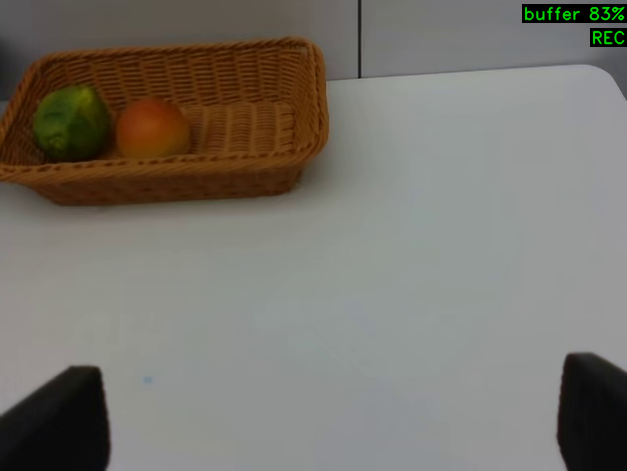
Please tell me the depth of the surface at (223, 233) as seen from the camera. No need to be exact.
Around 52 cm.

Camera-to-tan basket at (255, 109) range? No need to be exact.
Around 63 cm.

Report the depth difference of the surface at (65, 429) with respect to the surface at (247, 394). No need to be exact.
Around -31 cm.

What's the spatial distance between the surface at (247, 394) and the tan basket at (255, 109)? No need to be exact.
Around 33 cm.

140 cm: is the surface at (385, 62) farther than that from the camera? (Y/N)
N.

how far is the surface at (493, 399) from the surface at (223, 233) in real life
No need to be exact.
Around 26 cm.

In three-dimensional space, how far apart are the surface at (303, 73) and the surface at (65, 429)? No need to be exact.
Around 54 cm.

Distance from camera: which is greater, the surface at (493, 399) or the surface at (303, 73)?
The surface at (303, 73).

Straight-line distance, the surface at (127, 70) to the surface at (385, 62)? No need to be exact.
Around 27 cm.

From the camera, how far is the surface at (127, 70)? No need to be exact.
Around 61 cm.

